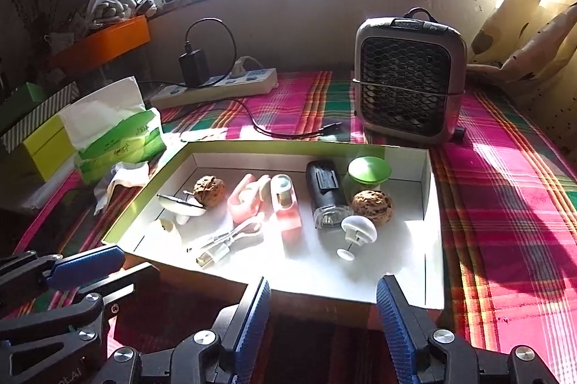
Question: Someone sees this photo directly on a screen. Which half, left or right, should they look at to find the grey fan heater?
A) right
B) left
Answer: A) right

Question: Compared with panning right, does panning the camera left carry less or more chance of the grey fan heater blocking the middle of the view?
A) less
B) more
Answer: A) less

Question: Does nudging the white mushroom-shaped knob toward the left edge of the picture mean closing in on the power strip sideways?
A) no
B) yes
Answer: B) yes

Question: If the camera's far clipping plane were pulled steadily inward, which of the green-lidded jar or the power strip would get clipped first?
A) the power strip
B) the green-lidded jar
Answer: A) the power strip

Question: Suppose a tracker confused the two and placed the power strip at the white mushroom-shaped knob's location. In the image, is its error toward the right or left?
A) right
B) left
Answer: A) right

